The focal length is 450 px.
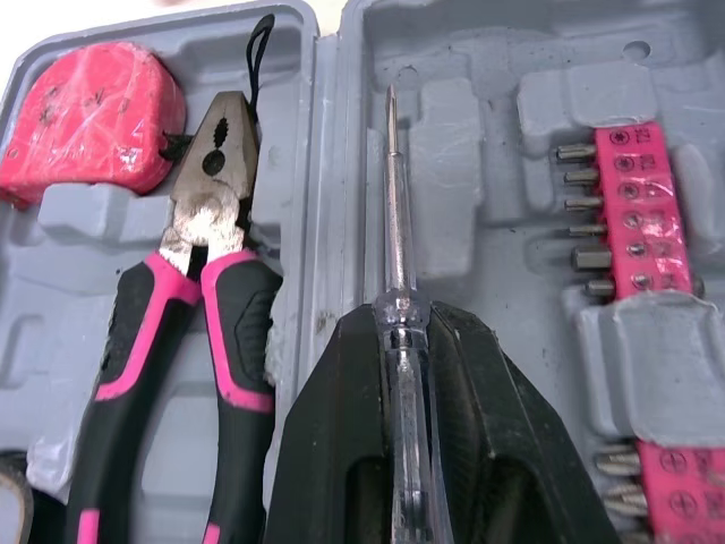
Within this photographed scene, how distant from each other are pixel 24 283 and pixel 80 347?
3.7 cm

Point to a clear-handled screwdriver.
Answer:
(391, 193)

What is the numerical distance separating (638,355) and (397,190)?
0.217ft

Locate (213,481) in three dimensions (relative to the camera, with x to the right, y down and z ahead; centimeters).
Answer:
(-3.8, 5.3, 11.2)

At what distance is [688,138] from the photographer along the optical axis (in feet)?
0.373

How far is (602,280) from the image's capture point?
0.348 ft

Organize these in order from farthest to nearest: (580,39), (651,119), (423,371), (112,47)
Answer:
(112,47), (580,39), (651,119), (423,371)

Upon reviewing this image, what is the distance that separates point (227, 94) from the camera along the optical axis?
144 mm

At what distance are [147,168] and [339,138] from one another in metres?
0.066

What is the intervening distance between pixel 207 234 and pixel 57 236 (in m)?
0.058

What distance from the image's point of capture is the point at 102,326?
12.8 cm

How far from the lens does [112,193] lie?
0.141 meters

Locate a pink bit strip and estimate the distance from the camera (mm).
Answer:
(639, 193), 106 mm

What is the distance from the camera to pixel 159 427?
0.388 feet

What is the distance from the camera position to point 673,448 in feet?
0.297

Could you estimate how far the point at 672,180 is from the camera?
0.106m

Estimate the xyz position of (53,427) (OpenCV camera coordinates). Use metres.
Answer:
(-0.085, 0.043, 0.121)

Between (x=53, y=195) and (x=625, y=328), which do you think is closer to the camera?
(x=625, y=328)

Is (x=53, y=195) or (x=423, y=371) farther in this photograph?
(x=53, y=195)

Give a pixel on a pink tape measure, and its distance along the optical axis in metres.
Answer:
[91,119], 0.148 metres
